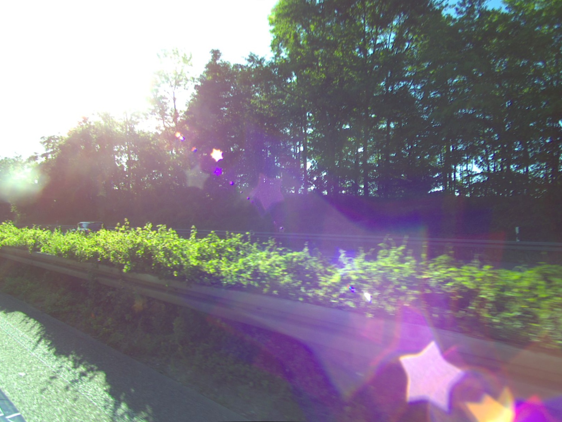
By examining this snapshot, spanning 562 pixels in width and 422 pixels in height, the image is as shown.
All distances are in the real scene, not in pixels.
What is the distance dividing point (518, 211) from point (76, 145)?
1736 inches

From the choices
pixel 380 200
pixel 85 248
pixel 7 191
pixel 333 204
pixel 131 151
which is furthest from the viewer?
pixel 7 191

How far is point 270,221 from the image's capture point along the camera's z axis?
2639 centimetres

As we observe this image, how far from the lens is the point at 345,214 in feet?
75.9

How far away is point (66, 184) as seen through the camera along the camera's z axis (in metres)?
43.6

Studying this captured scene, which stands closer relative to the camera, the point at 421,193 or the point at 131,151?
the point at 421,193

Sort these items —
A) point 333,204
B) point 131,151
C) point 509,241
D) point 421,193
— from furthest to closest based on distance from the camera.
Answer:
1. point 131,151
2. point 333,204
3. point 421,193
4. point 509,241

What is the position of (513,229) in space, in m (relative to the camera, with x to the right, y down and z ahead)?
(10.82, 0.82, 16.96)

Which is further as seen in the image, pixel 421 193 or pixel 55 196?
pixel 55 196

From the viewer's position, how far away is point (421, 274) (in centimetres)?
1079

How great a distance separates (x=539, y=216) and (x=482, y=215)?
2.55 m

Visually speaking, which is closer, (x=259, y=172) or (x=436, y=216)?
(x=436, y=216)

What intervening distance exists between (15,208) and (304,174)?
6799cm

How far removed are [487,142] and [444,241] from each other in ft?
17.1

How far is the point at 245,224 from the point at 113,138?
2633cm

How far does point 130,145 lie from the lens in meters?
43.9

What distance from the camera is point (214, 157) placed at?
29987 millimetres

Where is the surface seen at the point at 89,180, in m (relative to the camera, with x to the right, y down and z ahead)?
(-23.54, -3.59, 41.83)

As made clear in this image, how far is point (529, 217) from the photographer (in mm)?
16373

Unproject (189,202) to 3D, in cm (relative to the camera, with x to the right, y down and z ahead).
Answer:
(-981, -88, 3696)

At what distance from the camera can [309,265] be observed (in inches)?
512

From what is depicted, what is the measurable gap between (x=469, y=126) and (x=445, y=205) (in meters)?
5.49

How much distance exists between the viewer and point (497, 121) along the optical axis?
1442 centimetres
